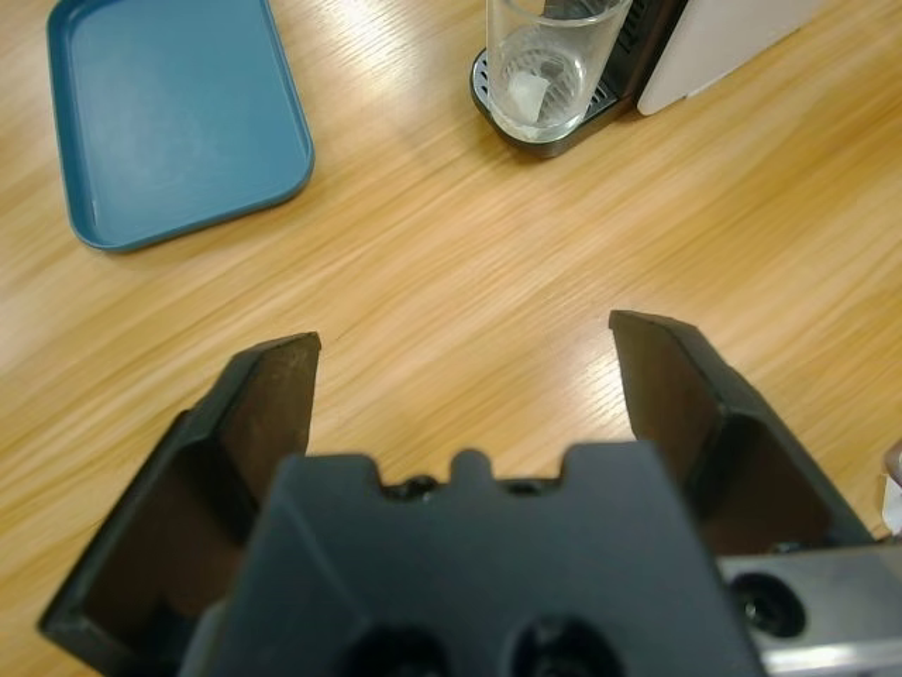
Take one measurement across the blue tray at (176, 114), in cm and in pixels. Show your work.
Real span ~ 17.7 cm
Edges: (55, 132), (296, 93)
Apparent span = sqrt((296 - 55)**2 + (132 - 93)**2) = 244 px
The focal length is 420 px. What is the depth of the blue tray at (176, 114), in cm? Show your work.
Distance = focal length * real span / apparent span = 420 * 17.7 / 244 = 30.5 cm
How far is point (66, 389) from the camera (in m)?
0.267
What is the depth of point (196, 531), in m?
0.074
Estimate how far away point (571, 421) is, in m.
0.263
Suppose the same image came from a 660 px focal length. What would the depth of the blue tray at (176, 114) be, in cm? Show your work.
Distance = focal length * real span / apparent span = 660 * 17.7 / 244 = 47.9 cm
